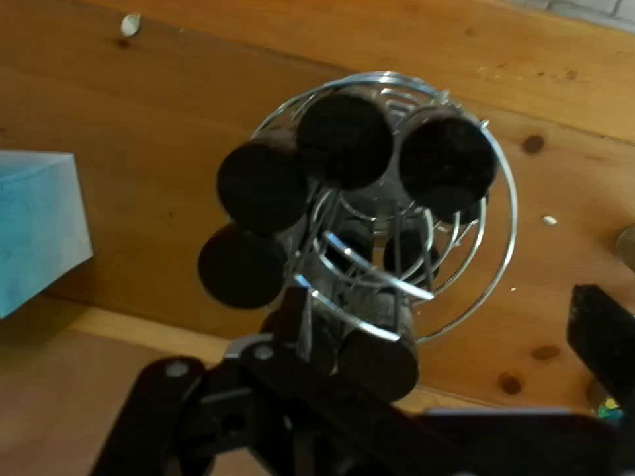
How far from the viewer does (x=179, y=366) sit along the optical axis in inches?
4.34

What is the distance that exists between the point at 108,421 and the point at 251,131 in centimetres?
27.8

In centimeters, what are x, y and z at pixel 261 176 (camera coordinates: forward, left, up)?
(22.1, 2.5, 2.8)

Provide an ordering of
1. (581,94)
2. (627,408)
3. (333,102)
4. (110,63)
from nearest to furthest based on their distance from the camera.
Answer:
(627,408) < (333,102) < (581,94) < (110,63)

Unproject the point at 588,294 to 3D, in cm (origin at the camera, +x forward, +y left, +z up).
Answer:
(14.3, -8.3, -1.7)

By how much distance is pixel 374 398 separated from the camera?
0.09 metres

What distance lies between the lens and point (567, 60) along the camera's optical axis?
398mm

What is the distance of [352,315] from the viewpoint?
252 mm

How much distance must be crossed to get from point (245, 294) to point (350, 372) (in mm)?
68

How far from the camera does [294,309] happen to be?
141mm

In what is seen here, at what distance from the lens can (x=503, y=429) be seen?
90 mm

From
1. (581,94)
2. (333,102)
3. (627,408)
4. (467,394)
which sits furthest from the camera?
(467,394)

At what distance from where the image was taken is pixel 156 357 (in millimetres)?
494

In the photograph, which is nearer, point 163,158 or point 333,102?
point 333,102

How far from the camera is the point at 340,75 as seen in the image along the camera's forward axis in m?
0.43

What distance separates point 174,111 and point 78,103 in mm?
92

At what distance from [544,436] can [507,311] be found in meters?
0.43

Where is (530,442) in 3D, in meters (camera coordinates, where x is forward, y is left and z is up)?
(0.086, -0.039, -0.037)

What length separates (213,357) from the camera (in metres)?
0.51

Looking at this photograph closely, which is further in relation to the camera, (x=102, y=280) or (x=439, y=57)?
(x=102, y=280)

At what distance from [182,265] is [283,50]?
241 mm

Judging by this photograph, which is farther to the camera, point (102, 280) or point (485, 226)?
point (102, 280)

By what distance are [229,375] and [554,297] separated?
1.446ft
